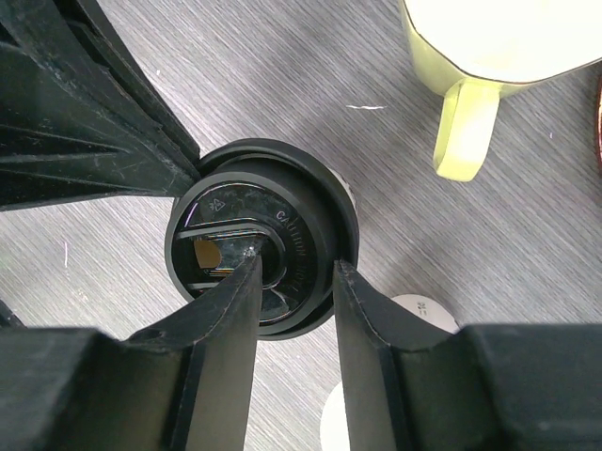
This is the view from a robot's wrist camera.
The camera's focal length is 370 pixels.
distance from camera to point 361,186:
0.25 m.
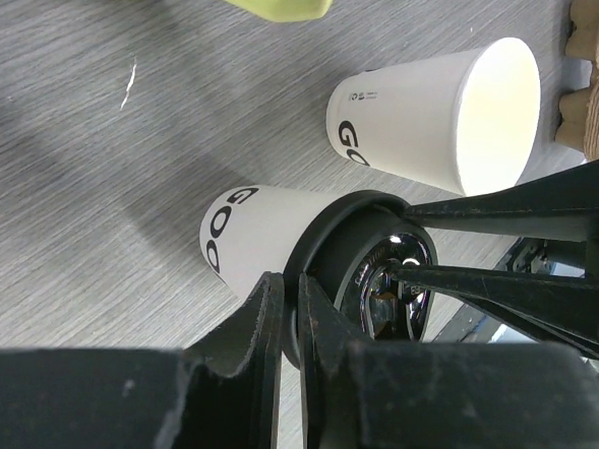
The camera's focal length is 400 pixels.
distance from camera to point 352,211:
0.16 m.
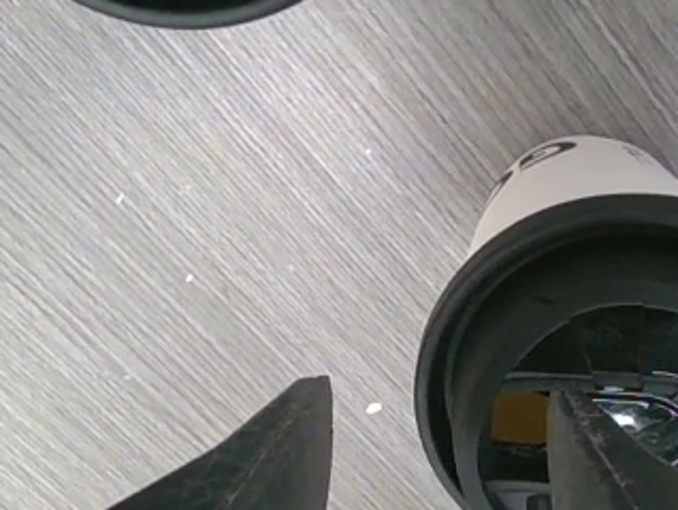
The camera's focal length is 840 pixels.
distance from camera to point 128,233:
0.30 m.
